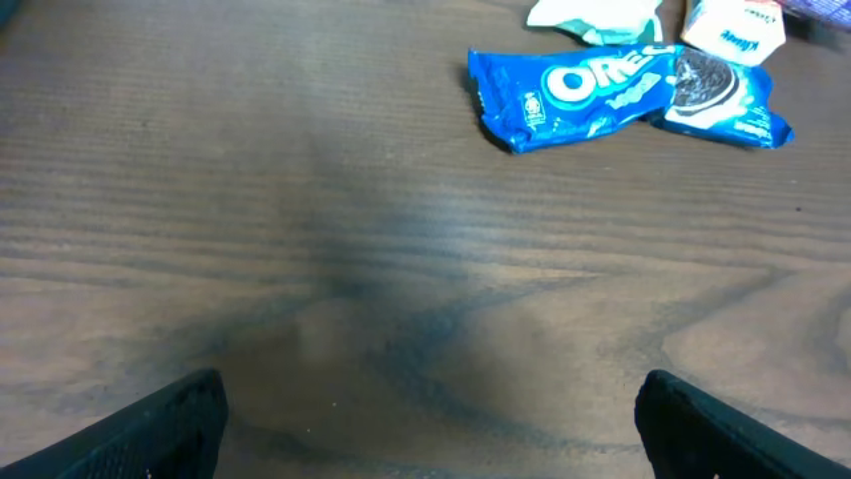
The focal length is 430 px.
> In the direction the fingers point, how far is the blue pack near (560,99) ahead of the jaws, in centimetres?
15.4 centimetres in the pointing direction.
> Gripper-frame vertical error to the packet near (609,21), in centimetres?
Move the gripper 7.7 centimetres up.
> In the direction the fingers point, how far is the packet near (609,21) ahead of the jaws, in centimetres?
21.4 centimetres in the pointing direction.
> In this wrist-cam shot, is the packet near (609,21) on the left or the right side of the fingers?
Right, no doubt.
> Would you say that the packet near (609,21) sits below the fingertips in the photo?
No.
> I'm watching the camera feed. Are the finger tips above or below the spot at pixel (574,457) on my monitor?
The finger tips appear above the spot at pixel (574,457) in the picture.
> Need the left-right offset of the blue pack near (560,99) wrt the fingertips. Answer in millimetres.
Something like 67 millimetres to the right.
